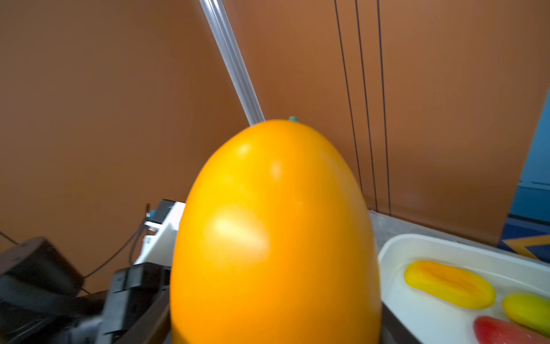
(1) depth from camera for the tub seen at (416, 238)
Use mm. Format: JSON
Solution: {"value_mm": 403}
(2) Along the viewing direction, how far away is point (449, 95), in mm? Format: JSON
Solution: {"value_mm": 336}
(3) Please report the distance between the lens and point (288, 52). Use mm. Format: JSON
Solution: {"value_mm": 491}
(4) Give the depth of point (40, 116) relative to the camera. Use mm. Format: JSON
Solution: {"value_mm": 370}
(5) Tell me which of point (357, 76) and point (60, 266) sits nearer to the lens. Format: JSON
Solution: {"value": "point (60, 266)"}
(6) How far does the camera sit from point (418, 321), in mm? Format: JSON
Solution: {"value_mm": 359}
(7) From the camera, how far is point (281, 14), in mm? Format: JSON
Solution: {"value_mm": 450}
